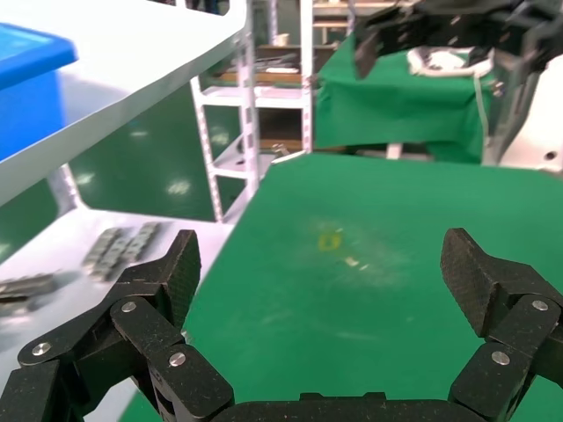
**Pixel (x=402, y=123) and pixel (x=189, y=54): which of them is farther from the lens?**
Pixel (x=402, y=123) is further.

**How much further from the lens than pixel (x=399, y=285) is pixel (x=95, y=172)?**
That's about 178.2 cm.

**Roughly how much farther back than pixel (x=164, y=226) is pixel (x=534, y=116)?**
Looks like 73.8 cm.

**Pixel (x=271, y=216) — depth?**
Depth: 60.8 cm.

